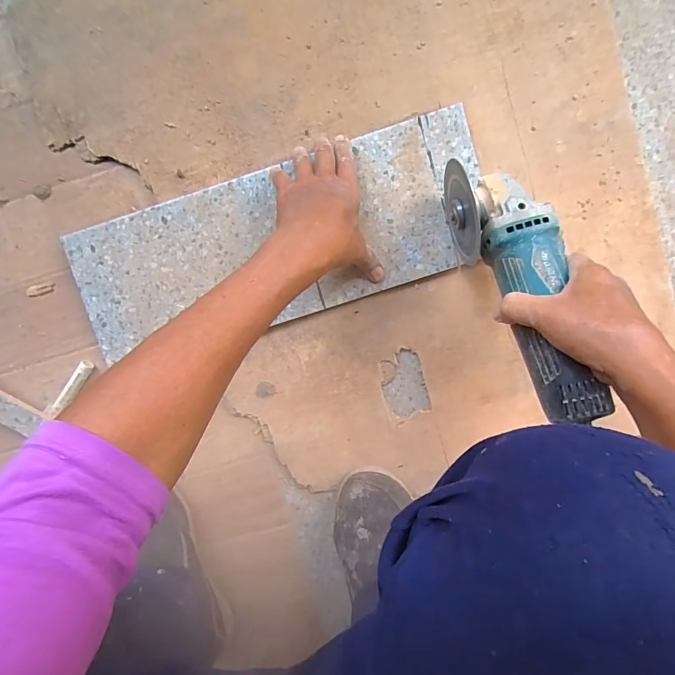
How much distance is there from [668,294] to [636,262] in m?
0.052

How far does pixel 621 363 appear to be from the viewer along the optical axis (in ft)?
0.933

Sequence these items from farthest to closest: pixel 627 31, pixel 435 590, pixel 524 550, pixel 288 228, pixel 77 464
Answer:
pixel 627 31
pixel 288 228
pixel 77 464
pixel 435 590
pixel 524 550

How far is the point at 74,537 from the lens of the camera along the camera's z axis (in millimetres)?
203

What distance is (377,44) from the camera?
1.455 ft

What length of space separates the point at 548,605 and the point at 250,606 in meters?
0.511

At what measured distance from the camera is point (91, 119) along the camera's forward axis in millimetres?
467

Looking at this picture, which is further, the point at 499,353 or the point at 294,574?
the point at 294,574

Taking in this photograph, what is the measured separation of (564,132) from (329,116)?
0.269m

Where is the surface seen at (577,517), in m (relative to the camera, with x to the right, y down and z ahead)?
(0.087, 0.065, 0.142)

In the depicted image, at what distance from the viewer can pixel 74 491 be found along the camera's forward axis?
21.0cm

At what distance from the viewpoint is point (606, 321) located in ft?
0.961

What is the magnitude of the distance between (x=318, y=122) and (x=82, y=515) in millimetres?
440

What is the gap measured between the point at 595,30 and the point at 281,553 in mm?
731

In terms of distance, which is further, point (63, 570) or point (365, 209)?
point (365, 209)

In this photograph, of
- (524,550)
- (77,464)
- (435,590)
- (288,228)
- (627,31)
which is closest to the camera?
(524,550)

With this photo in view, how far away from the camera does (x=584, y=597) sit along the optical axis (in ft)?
0.424

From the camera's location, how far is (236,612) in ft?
1.720

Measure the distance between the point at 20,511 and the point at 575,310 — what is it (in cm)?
38.1

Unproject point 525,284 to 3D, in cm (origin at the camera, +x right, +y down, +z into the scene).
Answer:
(17.1, -4.9, 35.5)

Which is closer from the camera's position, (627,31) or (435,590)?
(435,590)

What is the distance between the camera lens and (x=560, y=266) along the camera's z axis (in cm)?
35.0

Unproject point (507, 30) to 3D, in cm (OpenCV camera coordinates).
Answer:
(19.0, -34.2, 43.6)
